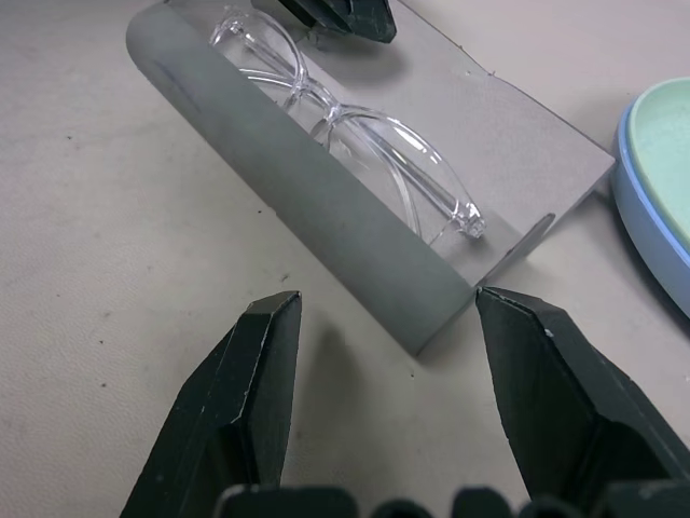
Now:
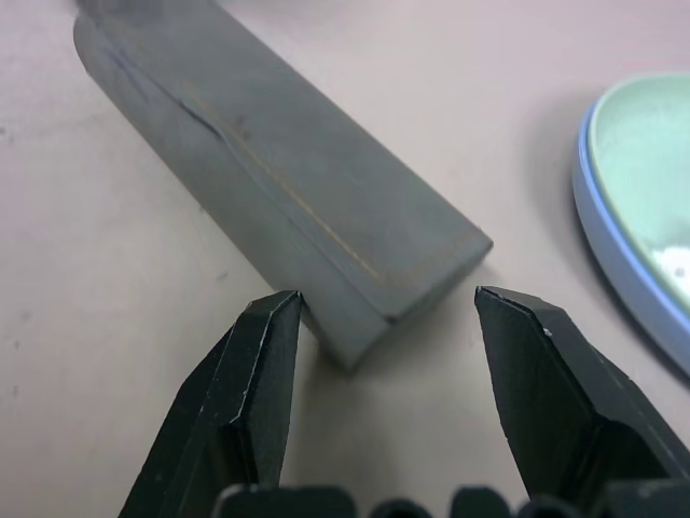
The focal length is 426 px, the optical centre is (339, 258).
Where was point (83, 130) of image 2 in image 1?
[142, 136]
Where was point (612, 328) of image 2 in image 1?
[659, 325]
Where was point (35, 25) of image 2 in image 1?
[93, 39]
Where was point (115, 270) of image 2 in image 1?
[180, 267]
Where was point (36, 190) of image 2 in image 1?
[103, 193]
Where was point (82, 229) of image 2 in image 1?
[147, 229]
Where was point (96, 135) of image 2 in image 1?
[154, 140]
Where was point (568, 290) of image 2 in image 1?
[613, 288]
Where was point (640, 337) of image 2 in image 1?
[688, 334]
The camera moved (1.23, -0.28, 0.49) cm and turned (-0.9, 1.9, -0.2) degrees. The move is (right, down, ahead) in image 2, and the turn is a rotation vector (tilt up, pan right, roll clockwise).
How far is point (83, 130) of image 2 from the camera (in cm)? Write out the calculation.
Same point in image 1: (142, 136)
Lens distortion: small
Without the rotation = (142, 136) rotated by (0.9, -1.9, 0.2) degrees = (124, 126)
Disparity in x = 124 − 83 = 41 px
Pixels from centre = 124 − 339 = -215 px
Depth = (focal length × move right − pixels from centre × move ahead) / disparity = (426 × 1.23 − (-215) × 0.49) / 41 = (523.98 − (-105.35)) / 41 = 629.33 / 41 = 15.3 cm
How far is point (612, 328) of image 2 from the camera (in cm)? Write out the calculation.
Same point in image 1: (659, 325)
Lens distortion: small
Without the rotation = (659, 325) rotated by (0.9, -1.9, 0.2) degrees = (637, 318)
Disparity in x = 637 − 612 = 25 px
Pixels from centre = 637 − 339 = 298 px
Depth = (focal length × move right − pixels from centre × move ahead) / disparity = (426 × 1.23 − 298 × 0.49) / 25 = (523.98 − 146.02) / 25 = 377.96 / 25 = 15.1 cm
